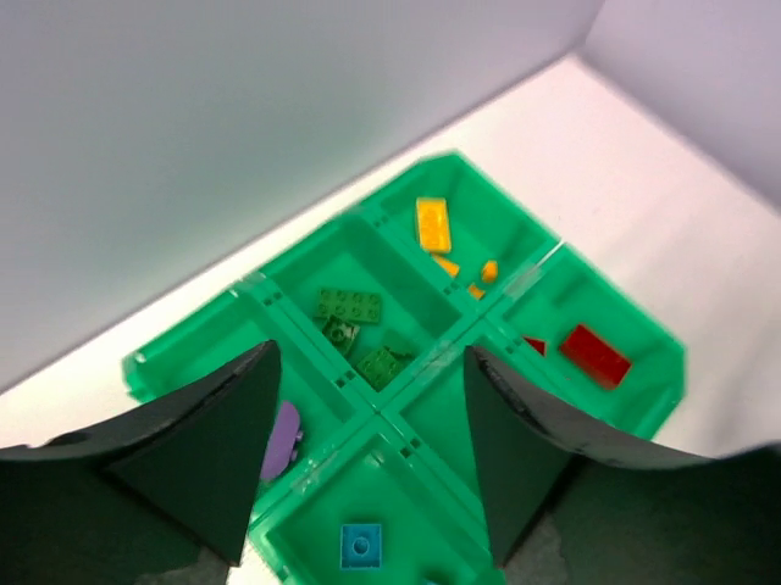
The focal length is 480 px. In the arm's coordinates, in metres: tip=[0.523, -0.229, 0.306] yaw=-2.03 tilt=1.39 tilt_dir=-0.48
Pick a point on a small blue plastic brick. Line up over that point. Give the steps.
Small blue plastic brick: pixel (361, 539)
Where the gripper would land: (346, 466)
Gap right in the picture ≈ 0.016 m
Gap up in the picture ≈ -0.044 m
Picture right, in the arm's axes = (cos(yaw), sin(yaw)) = (cos(-2.03), sin(-2.03)) = (-0.443, -0.896)
Picture up, in the arm's axes = (-sin(yaw), cos(yaw)) = (0.896, -0.443)
Move = gap right × picture right + gap up × picture up = 0.016 × (-0.443, -0.896) + (-0.044) × (0.896, -0.443) = (-0.047, 0.005) m
Goal = tip + move = (0.523, -0.229) + (-0.047, 0.005) = (0.476, -0.224) m
Length of the move = √((-0.047)² + 0.005²) = 0.047 m
Lined up to begin with (within 0.02 m)? 0.047 ≥ 0.02, so no
